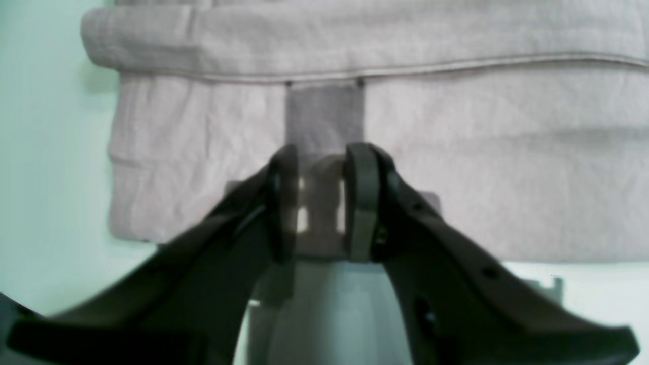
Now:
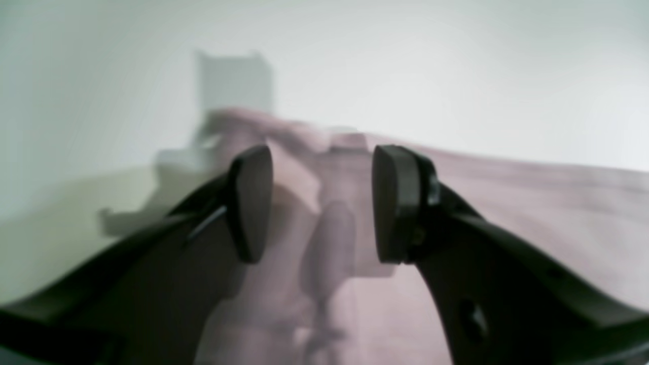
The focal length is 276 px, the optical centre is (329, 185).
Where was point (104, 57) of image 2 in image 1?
out of view
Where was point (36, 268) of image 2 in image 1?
out of view
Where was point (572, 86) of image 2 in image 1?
out of view
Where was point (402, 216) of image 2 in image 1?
on the gripper
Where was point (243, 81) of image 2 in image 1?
out of view
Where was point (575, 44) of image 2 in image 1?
out of view
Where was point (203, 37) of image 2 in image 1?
out of view
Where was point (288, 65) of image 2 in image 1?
out of view
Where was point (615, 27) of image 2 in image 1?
out of view
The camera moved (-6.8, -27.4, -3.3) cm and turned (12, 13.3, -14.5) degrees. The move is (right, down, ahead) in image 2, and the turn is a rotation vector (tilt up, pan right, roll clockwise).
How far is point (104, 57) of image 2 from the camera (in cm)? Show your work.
Match in image 1: out of view, so can't triangulate
Depth by eye ~ 15.5 cm
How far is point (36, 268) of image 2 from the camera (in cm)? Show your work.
Match in image 1: out of view, so can't triangulate
Depth by eye ~ 15.2 cm
